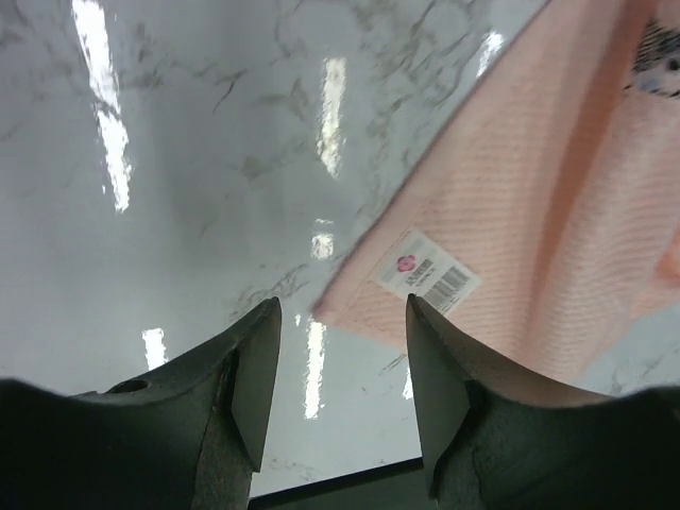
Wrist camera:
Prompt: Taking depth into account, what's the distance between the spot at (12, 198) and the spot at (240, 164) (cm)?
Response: 7.1 cm

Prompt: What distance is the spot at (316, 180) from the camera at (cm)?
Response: 15.7 cm

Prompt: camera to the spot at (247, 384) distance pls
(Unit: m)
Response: 0.099 m

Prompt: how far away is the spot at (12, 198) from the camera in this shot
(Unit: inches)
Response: 5.1 in

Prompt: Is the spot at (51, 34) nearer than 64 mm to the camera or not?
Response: no

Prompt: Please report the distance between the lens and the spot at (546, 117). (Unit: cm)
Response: 17.4 cm

